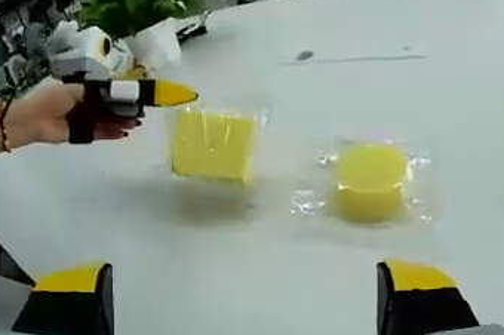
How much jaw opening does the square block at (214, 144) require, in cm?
9.5 centimeters
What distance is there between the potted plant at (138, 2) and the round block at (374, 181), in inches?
26.8 inches
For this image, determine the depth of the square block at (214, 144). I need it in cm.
35.4 centimeters
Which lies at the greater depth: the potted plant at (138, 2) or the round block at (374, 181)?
The potted plant
